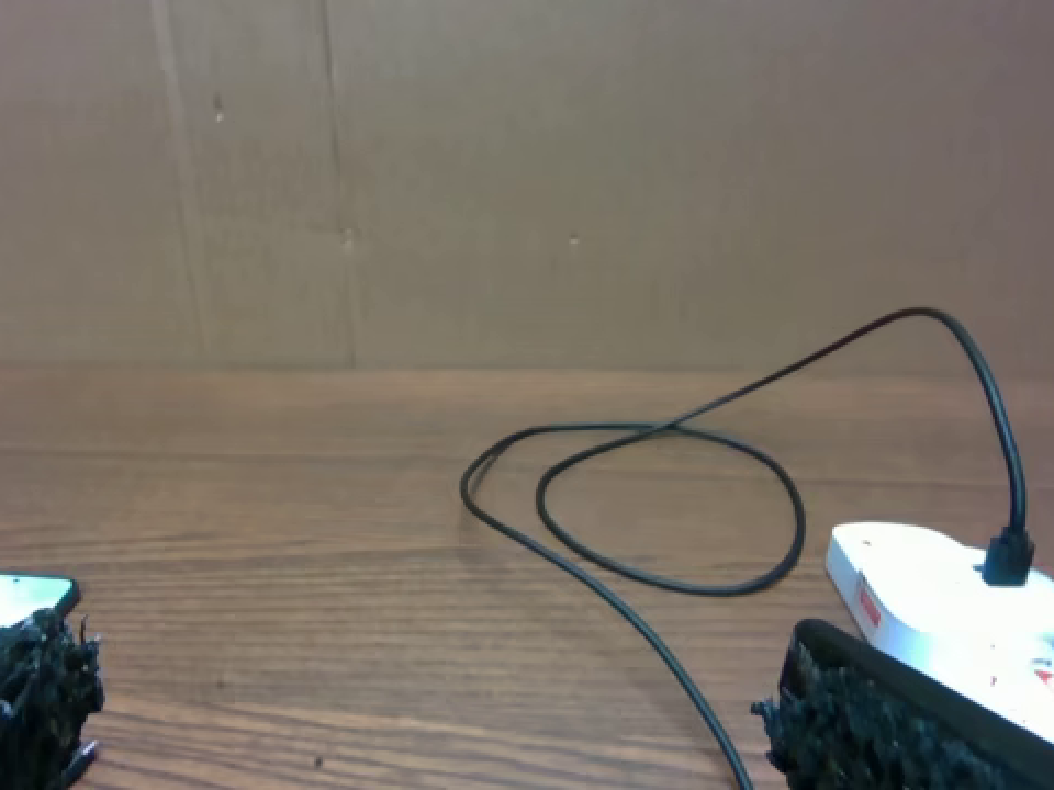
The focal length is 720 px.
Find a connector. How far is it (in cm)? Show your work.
Position in the image: (1008, 549)
Endpoints: (1007, 529), (1007, 584)
Span in pixels = 584 − 529 = 55 px
Physical span ≈ 2.4 cm
Depth = focal length × physical span ÷ span in pixels = 720 × 2.4 ÷ 55 = 31.4 cm
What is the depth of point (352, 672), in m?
0.328
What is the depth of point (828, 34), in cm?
49.3
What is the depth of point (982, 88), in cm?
49.2
